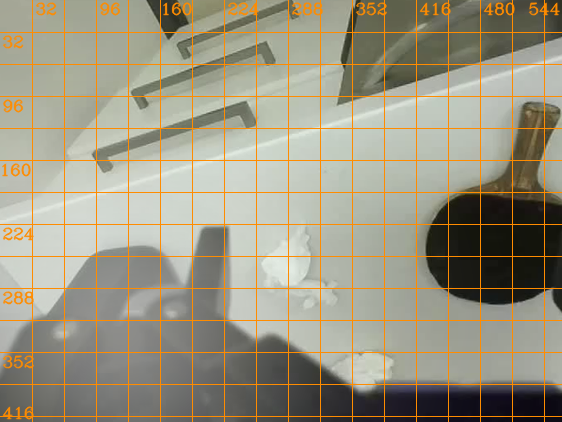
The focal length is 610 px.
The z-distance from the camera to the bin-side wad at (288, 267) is 70.4cm.
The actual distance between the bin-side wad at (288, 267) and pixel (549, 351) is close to 34.0cm.
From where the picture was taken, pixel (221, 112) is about 75.0cm away.
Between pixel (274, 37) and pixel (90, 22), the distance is 35.4cm.
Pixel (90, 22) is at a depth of 109.8cm.
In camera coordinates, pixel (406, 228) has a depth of 66.9cm.
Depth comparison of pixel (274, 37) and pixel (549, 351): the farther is pixel (274, 37).
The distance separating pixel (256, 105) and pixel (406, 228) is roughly 26.2cm.
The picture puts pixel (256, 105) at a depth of 79.4cm.
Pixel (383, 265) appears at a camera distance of 70.8cm.
